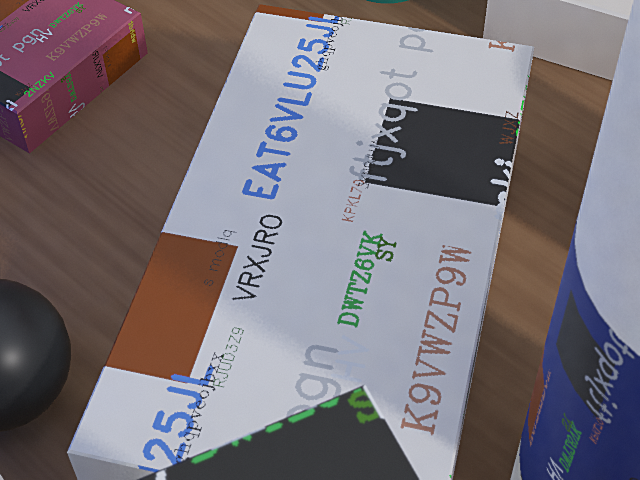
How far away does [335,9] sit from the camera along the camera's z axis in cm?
58.7

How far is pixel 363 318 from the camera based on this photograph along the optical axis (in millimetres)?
390

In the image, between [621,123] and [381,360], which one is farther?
[381,360]

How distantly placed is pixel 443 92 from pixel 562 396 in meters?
0.17

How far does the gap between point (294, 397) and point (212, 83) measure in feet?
0.74

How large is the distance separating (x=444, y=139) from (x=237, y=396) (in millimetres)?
136

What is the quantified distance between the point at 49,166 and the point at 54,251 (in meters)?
0.05

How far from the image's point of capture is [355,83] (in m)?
0.46

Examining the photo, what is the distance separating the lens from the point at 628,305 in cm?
26.5

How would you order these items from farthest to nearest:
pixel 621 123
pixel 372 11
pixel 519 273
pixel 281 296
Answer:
pixel 372 11 → pixel 519 273 → pixel 281 296 → pixel 621 123

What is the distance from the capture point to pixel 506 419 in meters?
0.44

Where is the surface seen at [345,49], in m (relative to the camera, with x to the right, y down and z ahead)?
(0.011, -0.079, 0.473)

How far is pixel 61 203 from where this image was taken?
1.666 feet

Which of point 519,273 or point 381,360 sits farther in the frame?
point 519,273

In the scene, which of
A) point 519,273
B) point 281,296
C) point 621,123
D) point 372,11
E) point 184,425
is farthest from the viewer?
point 372,11

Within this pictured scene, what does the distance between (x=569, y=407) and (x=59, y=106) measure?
0.997 feet

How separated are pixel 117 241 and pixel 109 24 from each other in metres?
0.11

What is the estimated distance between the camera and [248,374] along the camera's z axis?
1.235 feet

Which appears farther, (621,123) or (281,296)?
(281,296)

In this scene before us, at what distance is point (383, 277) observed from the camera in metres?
0.40

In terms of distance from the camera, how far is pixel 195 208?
0.42 m

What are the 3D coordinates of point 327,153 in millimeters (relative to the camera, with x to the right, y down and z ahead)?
(3, -33, 437)

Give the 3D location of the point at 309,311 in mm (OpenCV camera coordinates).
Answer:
(-4, 24, 392)
